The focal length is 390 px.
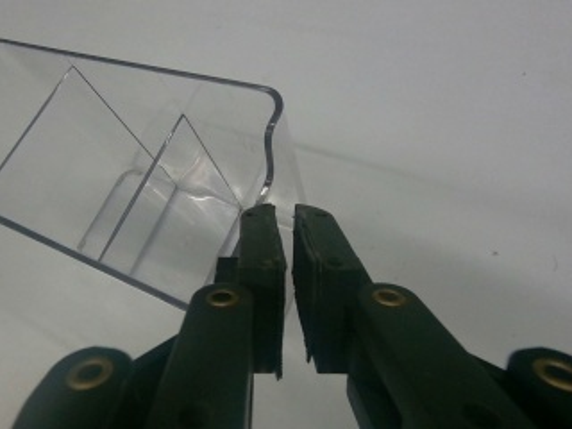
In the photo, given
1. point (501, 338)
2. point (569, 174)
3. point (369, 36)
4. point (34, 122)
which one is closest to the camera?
point (501, 338)

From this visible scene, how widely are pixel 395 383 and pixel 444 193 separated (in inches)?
5.86

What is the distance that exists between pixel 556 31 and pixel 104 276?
27.1cm

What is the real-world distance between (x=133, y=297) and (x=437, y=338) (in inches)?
6.59

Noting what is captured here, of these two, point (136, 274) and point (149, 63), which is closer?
point (136, 274)

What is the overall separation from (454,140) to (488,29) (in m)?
0.07

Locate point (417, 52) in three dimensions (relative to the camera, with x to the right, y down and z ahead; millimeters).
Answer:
(73, -91, 225)

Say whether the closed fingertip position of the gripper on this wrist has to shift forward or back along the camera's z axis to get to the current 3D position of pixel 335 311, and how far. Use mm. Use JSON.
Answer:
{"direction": "back", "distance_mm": 34}

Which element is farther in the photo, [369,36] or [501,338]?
[369,36]

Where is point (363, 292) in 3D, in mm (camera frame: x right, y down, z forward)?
(14, 15, 75)

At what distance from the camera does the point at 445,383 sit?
5.4cm

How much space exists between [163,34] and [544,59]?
0.765 feet

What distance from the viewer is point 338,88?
0.23 meters

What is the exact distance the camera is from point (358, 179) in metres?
0.20

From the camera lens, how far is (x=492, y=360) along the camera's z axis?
0.16 metres

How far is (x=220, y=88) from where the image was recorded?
0.350 feet

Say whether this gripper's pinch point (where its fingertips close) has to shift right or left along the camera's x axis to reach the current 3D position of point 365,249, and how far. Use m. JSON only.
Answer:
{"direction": "right", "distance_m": 0.038}

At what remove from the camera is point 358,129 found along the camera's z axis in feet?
0.69

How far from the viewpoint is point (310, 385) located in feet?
0.54

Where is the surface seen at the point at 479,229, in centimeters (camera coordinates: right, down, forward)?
(8.5, 0.7, 18.0)

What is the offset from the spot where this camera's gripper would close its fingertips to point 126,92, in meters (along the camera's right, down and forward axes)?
(-0.053, -0.049, 0.017)

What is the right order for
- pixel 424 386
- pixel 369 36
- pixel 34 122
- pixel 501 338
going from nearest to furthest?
pixel 424 386 < pixel 501 338 < pixel 369 36 < pixel 34 122

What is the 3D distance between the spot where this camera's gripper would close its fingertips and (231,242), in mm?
88

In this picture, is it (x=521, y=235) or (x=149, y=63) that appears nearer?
(x=521, y=235)

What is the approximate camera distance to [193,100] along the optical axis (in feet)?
0.39

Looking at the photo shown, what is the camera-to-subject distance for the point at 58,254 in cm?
21.1

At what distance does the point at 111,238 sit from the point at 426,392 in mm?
192
